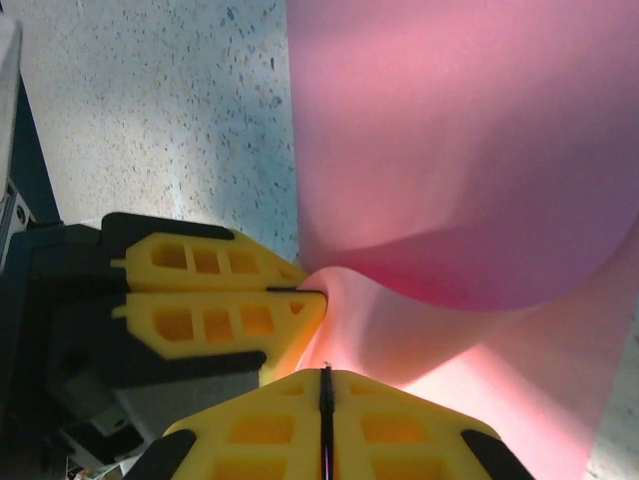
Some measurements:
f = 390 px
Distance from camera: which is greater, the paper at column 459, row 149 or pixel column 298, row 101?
Comparing how far the paper at column 459, row 149 and pixel column 298, row 101 are from the camera, the farther is pixel column 298, row 101.

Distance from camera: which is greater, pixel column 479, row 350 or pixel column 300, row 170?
Comparing how far pixel column 479, row 350 and pixel column 300, row 170 are from the camera, the farther is pixel column 300, row 170.

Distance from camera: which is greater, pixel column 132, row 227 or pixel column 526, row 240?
Comparing how far pixel column 132, row 227 and pixel column 526, row 240 are from the camera, the farther is pixel column 132, row 227.

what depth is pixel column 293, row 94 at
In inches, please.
By my estimate, pixel column 293, row 94 is 4.9 inches from the camera.

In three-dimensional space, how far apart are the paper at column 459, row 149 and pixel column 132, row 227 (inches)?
The segment joining the paper at column 459, row 149 and pixel column 132, row 227 has a length of 3.6 inches.

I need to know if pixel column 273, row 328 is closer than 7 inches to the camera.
Yes.

